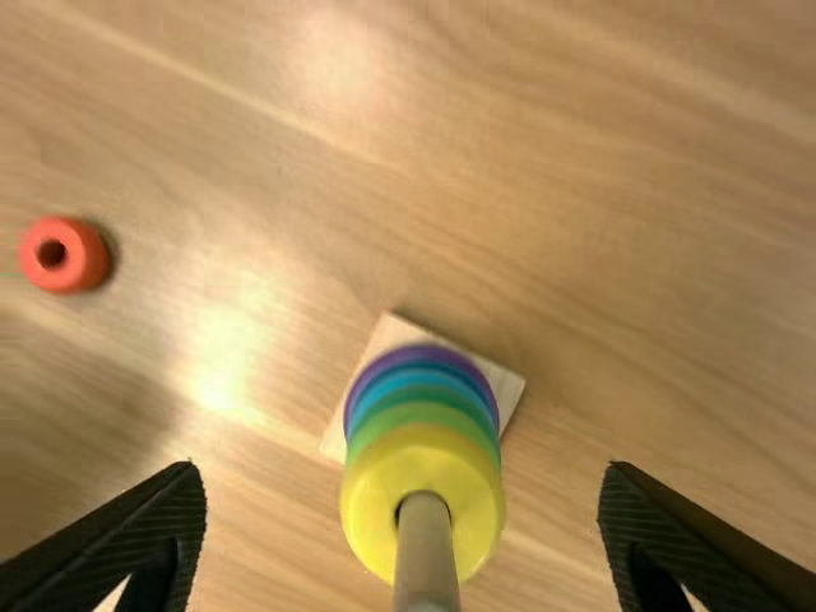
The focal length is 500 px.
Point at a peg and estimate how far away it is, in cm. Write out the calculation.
Position in the image: (427, 556)
Edge pixels: (397, 551), (453, 551)
Span in the image = 453 − 397 = 56 px
Physical span ≈ 1.4 cm
Depth = focal length × physical span / span in the image = 500 × 1.4 / 56 = 12.5 cm
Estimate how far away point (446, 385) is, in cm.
19.8
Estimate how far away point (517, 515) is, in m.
0.281
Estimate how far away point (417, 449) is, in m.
0.143
